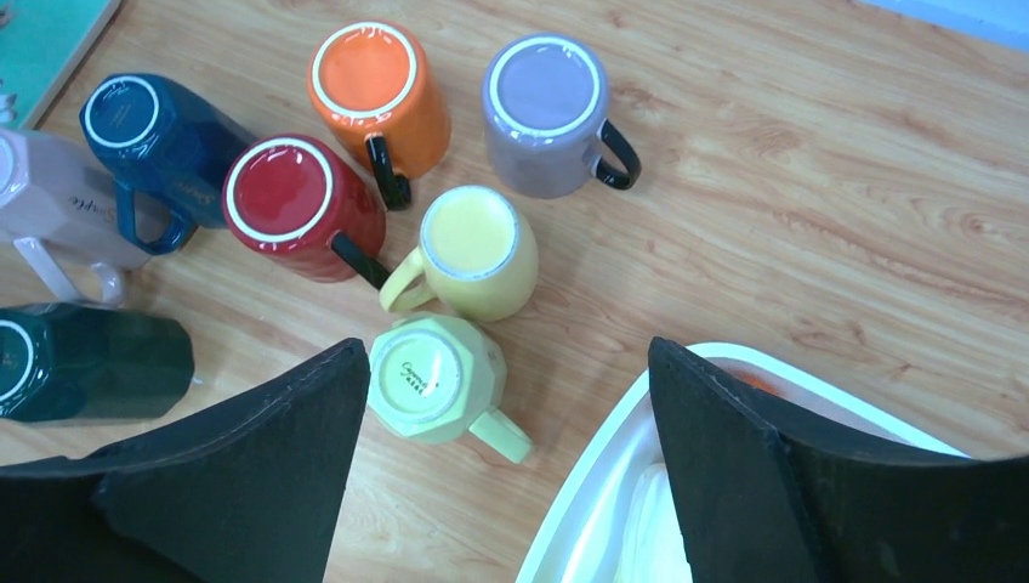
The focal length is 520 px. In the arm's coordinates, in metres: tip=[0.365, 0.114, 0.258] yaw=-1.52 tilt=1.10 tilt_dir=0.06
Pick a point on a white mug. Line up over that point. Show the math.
White mug: pixel (58, 209)
Spot straight below the gripper: (513, 384)
Gap right in the image ≈ -0.289 m
Gap up in the image ≈ 0.109 m
Image right, in the arm's axes = (cos(yaw), sin(yaw)) = (cos(-1.52), sin(-1.52)) = (0.051, -0.999)
Image up, in the arm's axes = (-sin(yaw), cos(yaw)) = (0.999, 0.051)
Move = gap right × image right + gap up × image up = -0.289 × (0.051, -0.999) + 0.109 × (0.999, 0.051) = (0.094, 0.294) m
Goal = tip + move = (0.365, 0.114) + (0.094, 0.294) = (0.459, 0.408) m
Distance to move = √(0.094² + 0.294²) = 0.309 m
Lined up to begin with (within 0.02 m)? 0.309 ≥ 0.02, so no
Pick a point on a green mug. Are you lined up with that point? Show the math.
Green mug: pixel (95, 361)
Spot straight below the gripper: (513, 384)
Gap right in the image ≈ -0.256 m
Gap up in the image ≈ 0.013 m
Image right, in the arm's axes = (cos(yaw), sin(yaw)) = (cos(-1.52), sin(-1.52)) = (0.051, -0.999)
Image up, in the arm's axes = (-sin(yaw), cos(yaw)) = (0.999, 0.051)
Move = gap right × image right + gap up × image up = -0.256 × (0.051, -0.999) + 0.013 × (0.999, 0.051) = (0.000, 0.256) m
Goal = tip + move = (0.365, 0.114) + (0.000, 0.256) = (0.365, 0.370) m
Distance to move = √(0.000² + 0.256²) = 0.256 m
Lined up (within 0.02 m)? 0.256 ≥ 0.02, so no
